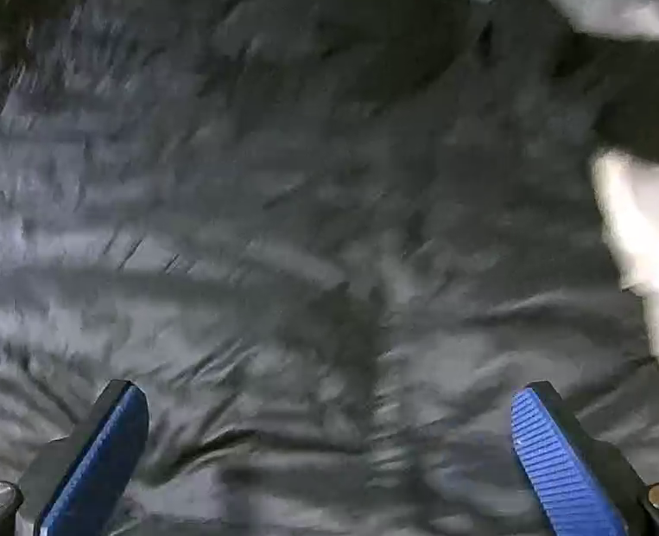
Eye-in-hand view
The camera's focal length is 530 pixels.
pixel (398, 131) further from lens than pixel (529, 6)

no

For pixel (85, 96) and pixel (199, 323), whose distance to the camera is larger?

pixel (85, 96)

Please tell me the depth of pixel (192, 105) as seen from the camera. Answer in metres.

0.336 m

Tell me the distance between the camera and pixel (243, 258). Answer in metres.

0.235 m

I'd like the distance from the camera to pixel (591, 236). Answer in metres.

0.236 m

what's the real distance pixel (199, 323) to pixel (243, 258)
Answer in metres.

0.040 m

